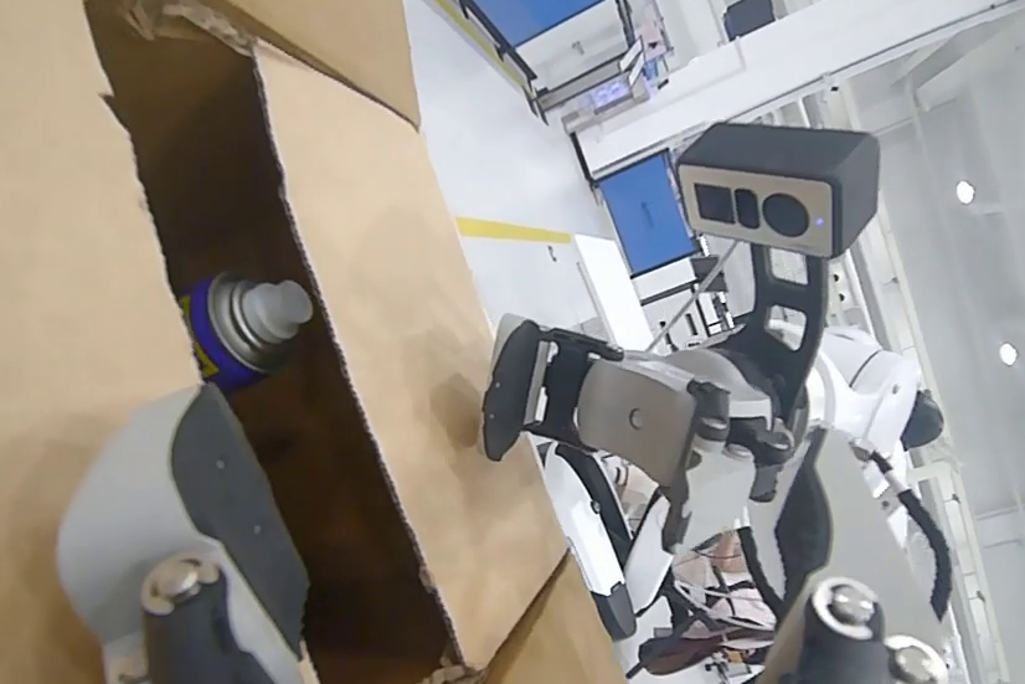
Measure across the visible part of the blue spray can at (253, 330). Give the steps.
Actual size ≈ 3.8 cm
Opposite edges: (235, 276), (268, 372)
Size in the image = √((268 − 235)² + (372 − 276)²) = 102 px
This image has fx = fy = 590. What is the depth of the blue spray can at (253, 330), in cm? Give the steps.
Distance = focal length × actual size / size in the image = 590 × 3.8 / 102 = 22.0 cm
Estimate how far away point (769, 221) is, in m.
0.216
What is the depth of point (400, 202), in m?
0.260
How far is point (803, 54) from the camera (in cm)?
450.8
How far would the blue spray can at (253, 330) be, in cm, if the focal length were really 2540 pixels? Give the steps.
Distance = focal length × actual size / size in the image = 2540 × 3.8 / 102 = 94.6 cm
